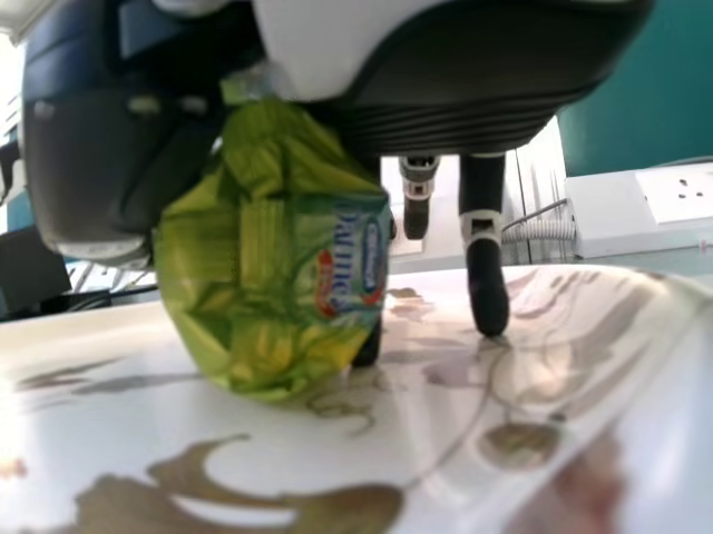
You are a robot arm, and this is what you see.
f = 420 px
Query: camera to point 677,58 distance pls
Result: 43.1 cm.
